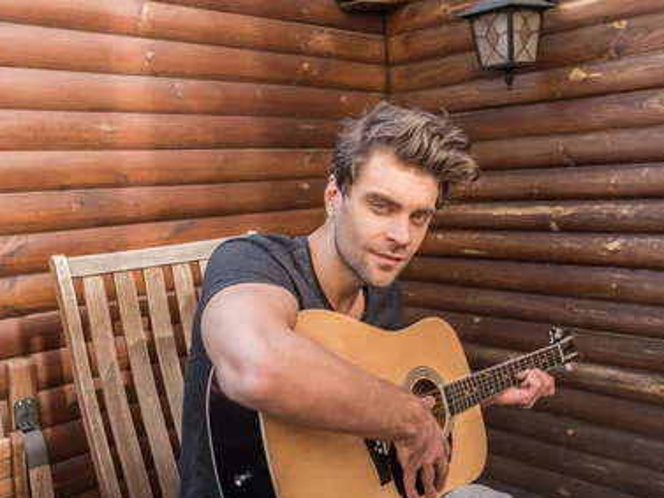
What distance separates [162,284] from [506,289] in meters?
1.44

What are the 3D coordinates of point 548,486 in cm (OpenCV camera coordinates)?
(89, 98, 279)

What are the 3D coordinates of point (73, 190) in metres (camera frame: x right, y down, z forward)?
(-0.83, -0.19, 2.32)

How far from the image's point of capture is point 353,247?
5.65 feet

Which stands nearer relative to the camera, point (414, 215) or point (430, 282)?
point (414, 215)

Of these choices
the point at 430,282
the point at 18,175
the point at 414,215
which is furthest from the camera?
the point at 430,282

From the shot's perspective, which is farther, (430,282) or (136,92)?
(430,282)

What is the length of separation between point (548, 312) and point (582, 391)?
1.10ft

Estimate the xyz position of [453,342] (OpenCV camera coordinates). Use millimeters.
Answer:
(344, 264, 1945)

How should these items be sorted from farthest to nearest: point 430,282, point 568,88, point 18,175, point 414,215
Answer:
1. point 430,282
2. point 568,88
3. point 18,175
4. point 414,215

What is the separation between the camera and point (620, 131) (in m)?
2.49

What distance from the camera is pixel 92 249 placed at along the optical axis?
235 centimetres

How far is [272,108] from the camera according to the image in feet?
9.29

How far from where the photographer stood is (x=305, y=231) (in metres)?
2.96

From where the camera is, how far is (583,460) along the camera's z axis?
8.76 ft

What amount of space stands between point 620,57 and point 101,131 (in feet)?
5.95

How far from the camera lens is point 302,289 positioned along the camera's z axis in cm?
173

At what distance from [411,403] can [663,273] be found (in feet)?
4.48

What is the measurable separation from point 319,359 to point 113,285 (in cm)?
122

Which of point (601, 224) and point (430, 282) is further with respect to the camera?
point (430, 282)

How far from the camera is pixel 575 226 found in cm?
264

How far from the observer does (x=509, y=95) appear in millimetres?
2818

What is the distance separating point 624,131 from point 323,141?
1.22 meters
